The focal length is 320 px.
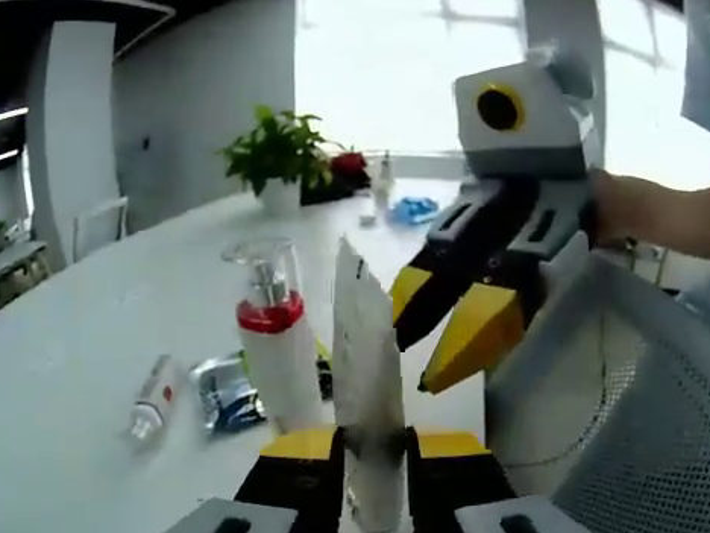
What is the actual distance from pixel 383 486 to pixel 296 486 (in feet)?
0.167

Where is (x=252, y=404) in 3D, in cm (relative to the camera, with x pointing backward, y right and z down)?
(-27.4, -9.8, 12.9)

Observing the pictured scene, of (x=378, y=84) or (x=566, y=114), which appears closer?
(x=566, y=114)

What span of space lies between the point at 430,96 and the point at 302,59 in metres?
0.990

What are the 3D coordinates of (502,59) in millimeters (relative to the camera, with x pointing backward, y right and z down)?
(-1796, 1043, -1517)

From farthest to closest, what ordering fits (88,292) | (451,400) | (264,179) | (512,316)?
(264,179)
(88,292)
(451,400)
(512,316)

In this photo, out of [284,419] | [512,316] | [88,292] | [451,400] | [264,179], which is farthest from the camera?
[264,179]

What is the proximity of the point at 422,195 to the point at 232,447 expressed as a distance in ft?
3.911

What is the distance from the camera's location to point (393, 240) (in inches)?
28.54

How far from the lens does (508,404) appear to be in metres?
0.256

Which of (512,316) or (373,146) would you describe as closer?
(512,316)

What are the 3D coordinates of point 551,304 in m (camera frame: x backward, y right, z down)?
(-0.239, 0.169, 0.030)

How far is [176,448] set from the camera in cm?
22.1

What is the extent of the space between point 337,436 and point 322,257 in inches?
21.99

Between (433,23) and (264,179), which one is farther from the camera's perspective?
(433,23)

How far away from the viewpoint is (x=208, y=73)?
214.7 cm

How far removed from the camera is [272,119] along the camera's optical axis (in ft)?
3.184

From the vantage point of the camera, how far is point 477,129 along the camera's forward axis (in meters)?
0.159

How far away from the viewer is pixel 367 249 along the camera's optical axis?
2.202ft

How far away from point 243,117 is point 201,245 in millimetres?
1907

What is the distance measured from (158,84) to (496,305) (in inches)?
130.48

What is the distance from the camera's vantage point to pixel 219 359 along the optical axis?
34.0 centimetres

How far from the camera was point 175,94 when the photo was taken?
2244 mm
